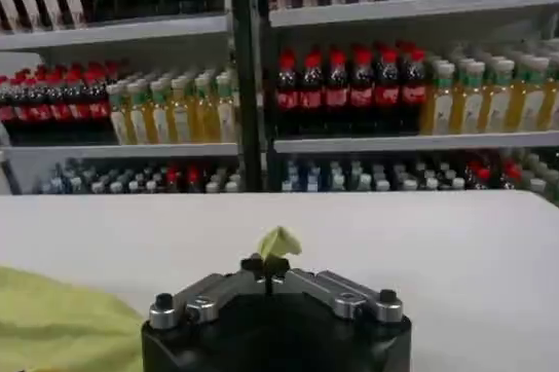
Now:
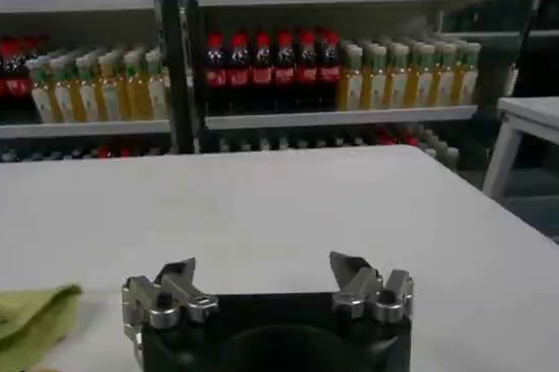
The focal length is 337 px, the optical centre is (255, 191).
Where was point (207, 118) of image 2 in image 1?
[276, 141]
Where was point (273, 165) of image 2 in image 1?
[352, 211]
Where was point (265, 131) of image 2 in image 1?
[337, 154]
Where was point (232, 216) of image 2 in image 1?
hidden
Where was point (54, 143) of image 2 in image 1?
[128, 162]
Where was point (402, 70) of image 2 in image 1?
[503, 88]
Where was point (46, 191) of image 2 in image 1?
[111, 230]
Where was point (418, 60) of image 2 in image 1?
[526, 76]
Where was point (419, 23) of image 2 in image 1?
[524, 28]
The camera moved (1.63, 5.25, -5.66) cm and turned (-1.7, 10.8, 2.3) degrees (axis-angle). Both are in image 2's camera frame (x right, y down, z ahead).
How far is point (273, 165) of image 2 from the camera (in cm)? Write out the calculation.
Match in image 1: (352, 211)
Lens distortion: small
Corrected for the turn = (352, 211) rotated by (1.7, -10.8, -2.3) degrees = (286, 198)
Parallax in y = 198 − 165 = 33 px
Pixels from centre = 198 − 191 = 7 px
Depth = (focal length × move down − pixels from centre × move ahead) / parallax = (337 × 5.25 − 7 × (-5.66)) / 33 = (1769.25 − (-39.62)) / 33 = 1808.87 / 33 = 54.8 cm
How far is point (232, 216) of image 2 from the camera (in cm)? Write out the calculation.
Match in image 1: hidden, so can't triangulate
Depth by eye ≈ 42.4 cm
